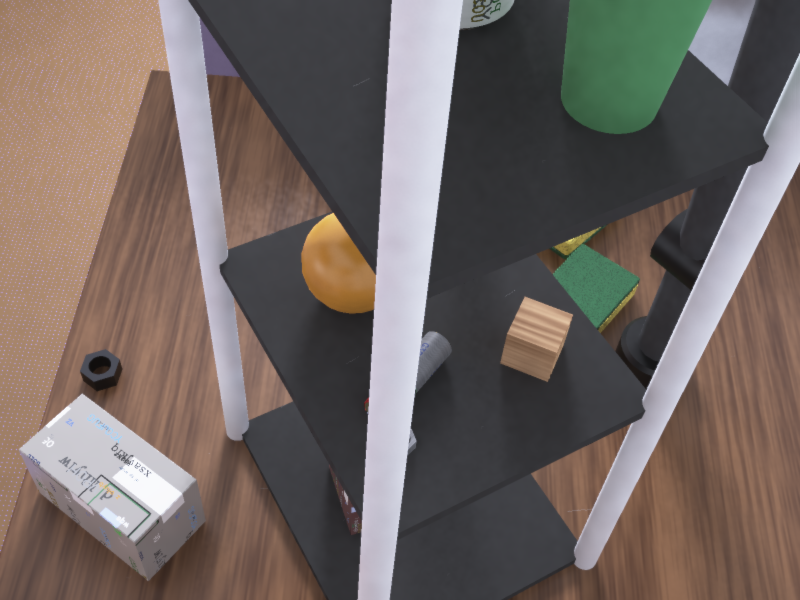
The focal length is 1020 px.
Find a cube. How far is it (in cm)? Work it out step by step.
Position in the image: (536, 338)
Edges: (523, 371), (548, 305)
Size in pixels = √((548 - 523)² + (371 - 305)²) = 71 px
Real size ≈ 4.7 cm
Depth = focal length · real size / size in pixels = 1020 · 4.7 / 71 = 67.5 cm
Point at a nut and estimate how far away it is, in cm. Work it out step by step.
Position in the image: (98, 362)
Edges: (81, 375), (120, 364)
Size in pixels = √((120 - 81)² + (375 - 364)²) = 41 px
Real size ≈ 3.7 cm
Depth = focal length · real size / size in pixels = 1020 · 3.7 / 41 = 92.0 cm
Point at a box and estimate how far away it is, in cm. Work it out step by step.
Position in the image: (115, 485)
Edges: (45, 427), (185, 541)
Size in pixels = √((185 - 45)² + (541 - 427)²) = 181 px
Real size ≈ 14.9 cm
Depth = focal length · real size / size in pixels = 1020 · 14.9 / 181 = 84.0 cm
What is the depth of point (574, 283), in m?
1.024
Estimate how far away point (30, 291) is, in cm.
198.1
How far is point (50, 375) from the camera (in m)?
1.866
